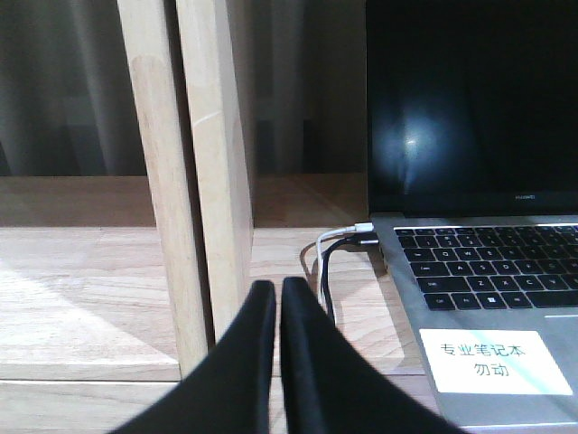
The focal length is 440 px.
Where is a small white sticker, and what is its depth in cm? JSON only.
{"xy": [504, 362], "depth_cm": 28.4}
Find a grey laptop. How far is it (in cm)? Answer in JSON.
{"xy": [472, 79], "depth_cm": 42.9}
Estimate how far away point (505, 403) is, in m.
0.26
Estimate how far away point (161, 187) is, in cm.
23.9
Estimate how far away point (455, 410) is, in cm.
25.6
